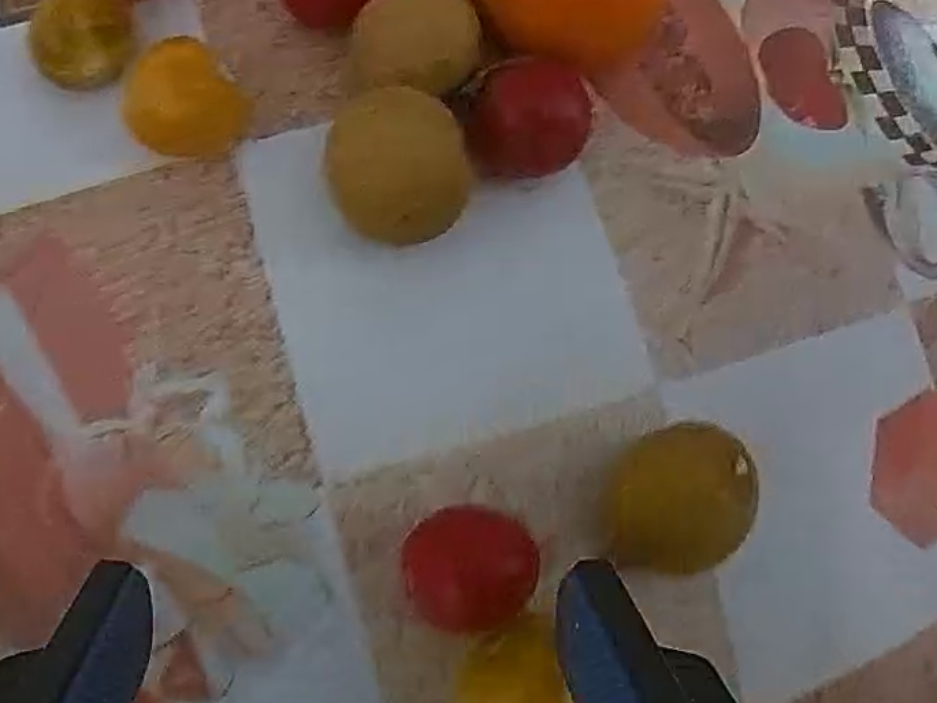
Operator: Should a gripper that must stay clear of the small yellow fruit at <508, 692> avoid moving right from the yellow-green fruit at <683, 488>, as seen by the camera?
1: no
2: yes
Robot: 1: no
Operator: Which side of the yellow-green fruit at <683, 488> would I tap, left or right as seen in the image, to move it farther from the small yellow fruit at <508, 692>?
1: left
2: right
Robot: 1: left
